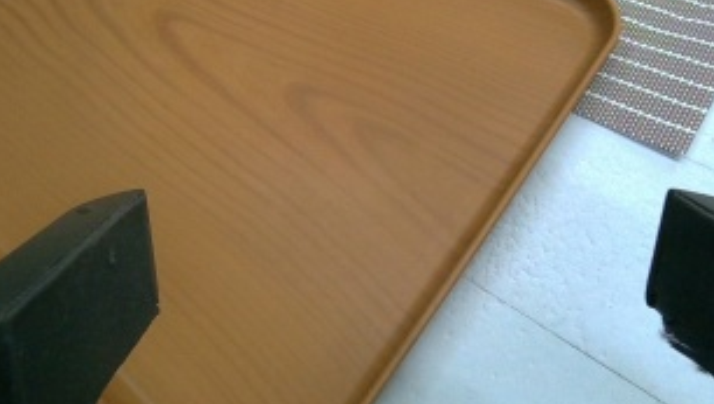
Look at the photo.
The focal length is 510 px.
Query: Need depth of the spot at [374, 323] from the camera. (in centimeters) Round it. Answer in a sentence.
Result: The estimated depth of the spot at [374, 323] from the camera is 18 centimeters.
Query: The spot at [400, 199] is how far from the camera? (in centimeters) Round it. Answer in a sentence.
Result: The spot at [400, 199] has a depth from the camera of 20 centimeters.
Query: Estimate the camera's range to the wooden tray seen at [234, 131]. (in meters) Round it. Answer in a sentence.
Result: The depth of the wooden tray seen at [234, 131] is 0.23 meters.
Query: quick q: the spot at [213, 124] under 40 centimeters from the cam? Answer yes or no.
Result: Yes.
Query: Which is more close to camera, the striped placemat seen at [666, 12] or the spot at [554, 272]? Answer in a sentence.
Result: In this photo, of the striped placemat seen at [666, 12] and the spot at [554, 272], the one closer to the camera is the spot at [554, 272].
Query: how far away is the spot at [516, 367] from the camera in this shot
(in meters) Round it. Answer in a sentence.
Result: The spot at [516, 367] has a depth from the camera of 0.17 meters.
